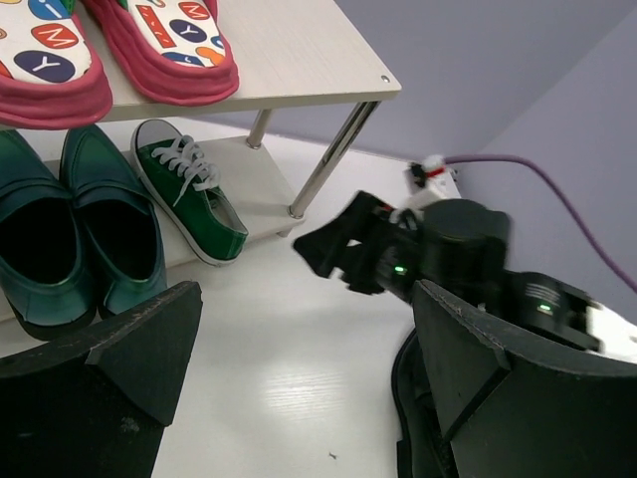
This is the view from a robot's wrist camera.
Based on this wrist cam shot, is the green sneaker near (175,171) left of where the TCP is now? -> yes
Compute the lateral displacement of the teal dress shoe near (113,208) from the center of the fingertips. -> left 23.1 centimetres
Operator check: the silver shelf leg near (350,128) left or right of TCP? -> right
